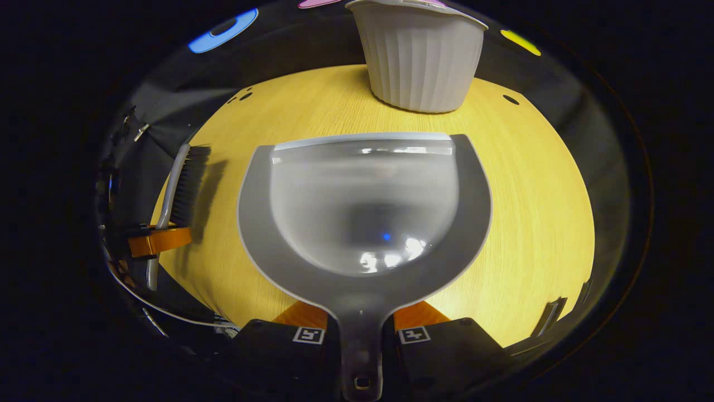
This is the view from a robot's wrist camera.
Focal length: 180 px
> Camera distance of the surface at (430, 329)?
62 mm.
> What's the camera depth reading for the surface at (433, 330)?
60 mm.
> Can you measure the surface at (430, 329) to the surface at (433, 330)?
2 mm.
